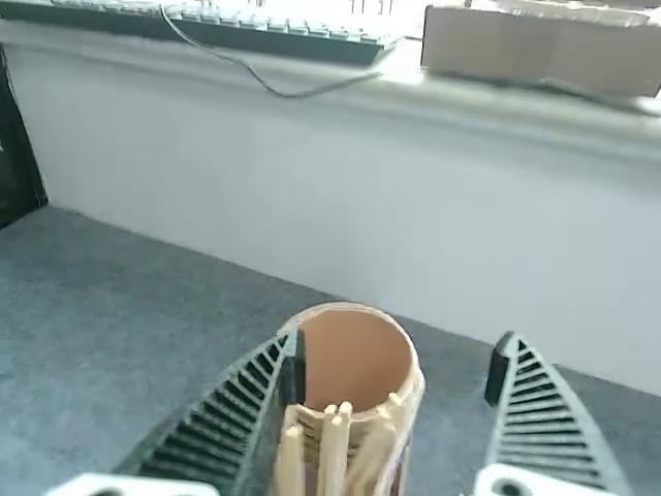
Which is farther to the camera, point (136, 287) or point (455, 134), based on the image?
point (136, 287)

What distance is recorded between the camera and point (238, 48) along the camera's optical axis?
1.476 ft

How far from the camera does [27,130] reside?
0.66 m

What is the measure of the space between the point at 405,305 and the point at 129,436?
30.7 centimetres

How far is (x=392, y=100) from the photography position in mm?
406

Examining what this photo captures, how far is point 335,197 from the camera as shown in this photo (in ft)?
1.66

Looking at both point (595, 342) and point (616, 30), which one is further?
point (595, 342)

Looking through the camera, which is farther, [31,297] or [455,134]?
[31,297]

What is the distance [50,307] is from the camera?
1.744 feet

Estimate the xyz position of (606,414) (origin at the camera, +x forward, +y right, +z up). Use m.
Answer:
(0.446, 0.251, -0.159)

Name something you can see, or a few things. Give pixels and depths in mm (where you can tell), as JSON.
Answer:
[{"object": "box", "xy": [548, 47], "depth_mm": 347}, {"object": "white wall", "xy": [309, 175], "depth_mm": 504}, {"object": "keyboard", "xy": [238, 30], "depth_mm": 439}, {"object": "cup", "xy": [357, 355]}]

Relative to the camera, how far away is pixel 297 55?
434 mm

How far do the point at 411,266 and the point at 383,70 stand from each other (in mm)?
208

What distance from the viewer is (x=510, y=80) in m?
0.37

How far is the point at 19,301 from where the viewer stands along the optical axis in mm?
537

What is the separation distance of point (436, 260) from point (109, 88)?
0.43 m

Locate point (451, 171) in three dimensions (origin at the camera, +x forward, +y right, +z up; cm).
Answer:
(43.5, 10.1, 7.2)

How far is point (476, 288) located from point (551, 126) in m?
0.19
